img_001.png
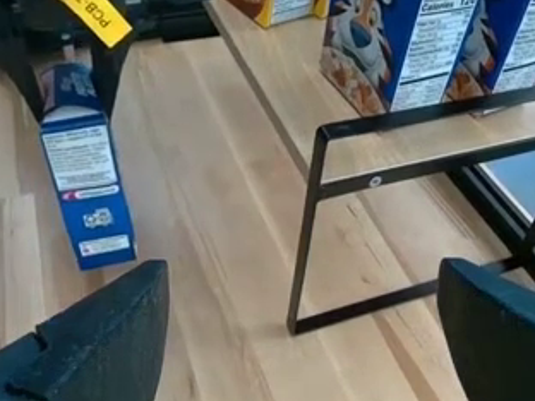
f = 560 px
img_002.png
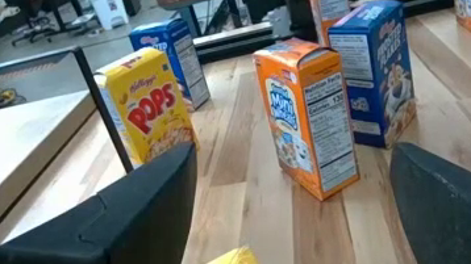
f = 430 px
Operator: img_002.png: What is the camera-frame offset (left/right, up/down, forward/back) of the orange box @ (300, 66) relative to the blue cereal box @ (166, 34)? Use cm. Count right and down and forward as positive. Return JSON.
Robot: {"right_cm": 15.2, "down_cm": 5.4, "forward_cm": -23.9}
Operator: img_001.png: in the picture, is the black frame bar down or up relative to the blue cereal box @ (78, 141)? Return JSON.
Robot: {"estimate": "down"}
